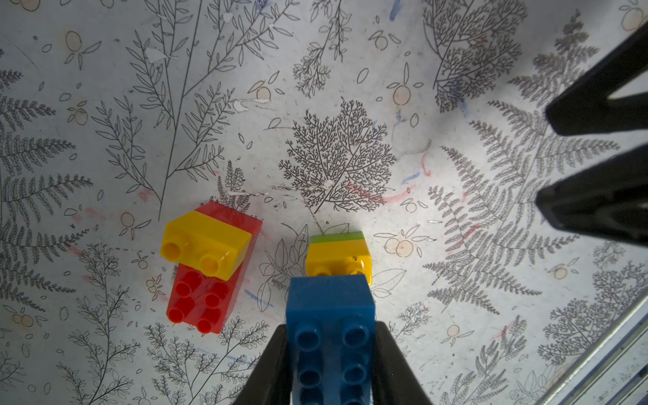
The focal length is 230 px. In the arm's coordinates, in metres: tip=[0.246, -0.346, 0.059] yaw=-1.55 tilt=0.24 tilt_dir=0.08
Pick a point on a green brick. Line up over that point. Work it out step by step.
Green brick: pixel (354, 235)
Going straight down, the gripper lands at: (328, 333)
Offset right in the image ≈ 0.014 m
Offset up in the image ≈ 0.024 m
Image right, in the arm's axes = (cos(yaw), sin(yaw)) = (cos(-1.55), sin(-1.55)) = (0.021, -1.000)
Image up, in the arm's axes = (-sin(yaw), cos(yaw)) = (1.000, 0.021)
Move = offset right × image right + offset up × image up = 0.014 × (0.021, -1.000) + 0.024 × (1.000, 0.021) = (0.024, -0.013) m
Target = tip + move = (0.246, -0.346) + (0.024, -0.013) = (0.270, -0.359) m
Length of the move = √(0.024² + (-0.013)²) = 0.027 m
Lined up already (within 0.02 m)? 0.027 ≥ 0.02, so no
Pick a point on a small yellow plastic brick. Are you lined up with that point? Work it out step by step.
Small yellow plastic brick: pixel (343, 258)
Going straight down, the gripper lands at: (328, 333)
Offset right in the image ≈ 0.006 m
Offset up in the image ≈ 0.022 m
Image right, in the arm's axes = (cos(yaw), sin(yaw)) = (cos(-1.55), sin(-1.55)) = (0.021, -1.000)
Image up, in the arm's axes = (-sin(yaw), cos(yaw)) = (1.000, 0.021)
Move = offset right × image right + offset up × image up = 0.006 × (0.021, -1.000) + 0.022 × (1.000, 0.021) = (0.022, -0.006) m
Target = tip + move = (0.246, -0.346) + (0.022, -0.006) = (0.268, -0.352) m
Length of the move = √(0.022² + (-0.006)²) = 0.023 m
Lined up (within 0.02 m)? 0.023 ≥ 0.02, so no
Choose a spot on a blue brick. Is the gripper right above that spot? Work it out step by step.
Blue brick: pixel (331, 307)
Going straight down, the gripper lands at: (328, 333)
Offset right in the image ≈ 0.001 m
Offset up in the image ≈ 0.020 m
Image right, in the arm's axes = (cos(yaw), sin(yaw)) = (cos(-1.55), sin(-1.55)) = (0.021, -1.000)
Image up, in the arm's axes = (-sin(yaw), cos(yaw)) = (1.000, 0.021)
Move = offset right × image right + offset up × image up = 0.001 × (0.021, -1.000) + 0.020 × (1.000, 0.021) = (0.020, -0.001) m
Target = tip + move = (0.246, -0.346) + (0.020, -0.001) = (0.266, -0.347) m
Length of the move = √(0.020² + (-0.001)²) = 0.02002 m
Lined up (within 0.02 m)? 0.02002 ≥ 0.02, so no
